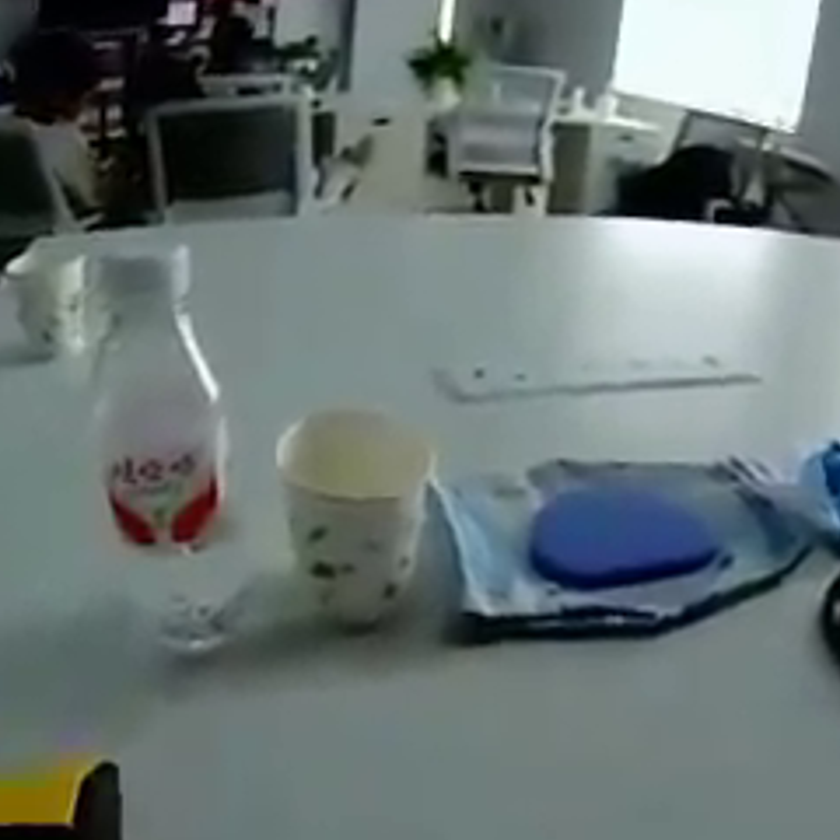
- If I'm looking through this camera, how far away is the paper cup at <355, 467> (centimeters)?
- 34.0 cm
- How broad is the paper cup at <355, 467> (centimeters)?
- 5.6 cm
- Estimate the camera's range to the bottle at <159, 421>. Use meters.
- 0.245 m
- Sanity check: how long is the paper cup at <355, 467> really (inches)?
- 3.9 in
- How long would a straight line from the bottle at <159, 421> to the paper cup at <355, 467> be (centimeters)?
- 11.1 cm
